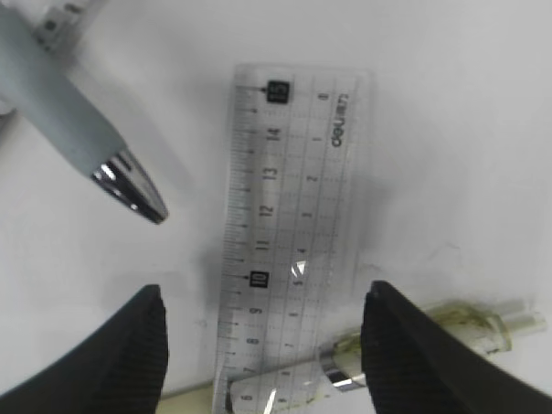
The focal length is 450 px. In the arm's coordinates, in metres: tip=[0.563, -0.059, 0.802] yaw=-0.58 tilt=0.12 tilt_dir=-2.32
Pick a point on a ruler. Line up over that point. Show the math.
Ruler: pixel (288, 248)
Where the gripper would land: (262, 279)
Gap right in the picture ~ 0.007 m
Gap up in the picture ~ 0.009 m
Picture right, in the arm's axes = (cos(yaw), sin(yaw)) = (cos(-0.58), sin(-0.58)) = (0.836, -0.548)
Picture up, in the arm's axes = (-sin(yaw), cos(yaw)) = (0.548, 0.836)
Move = gap right * picture right + gap up * picture up = 0.007 * (0.836, -0.548) + 0.009 * (0.548, 0.836) = (0.011, 0.004) m
New position = tip + move = (0.563, -0.059) + (0.011, 0.004) = (0.574, -0.055) m
Distance to move = sqrt(0.011**2 + 0.004**2) = 0.012 m
Lined up already (within 0.02 m)? 0.012 < 0.02, so yes
